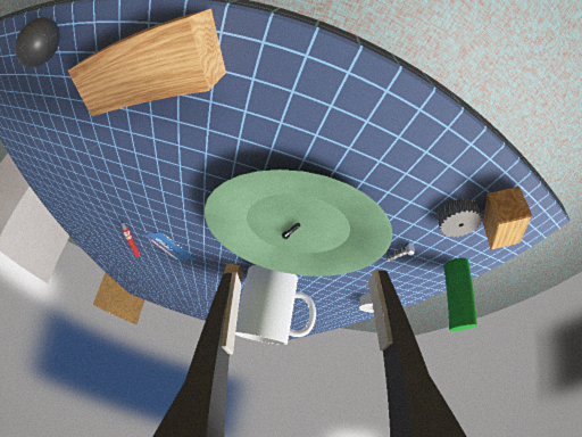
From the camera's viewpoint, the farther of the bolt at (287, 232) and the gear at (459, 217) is the bolt.
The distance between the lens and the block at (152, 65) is 10.1 cm.
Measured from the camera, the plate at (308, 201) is 21.5 cm away.
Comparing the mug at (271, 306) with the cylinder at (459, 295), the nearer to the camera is the cylinder.
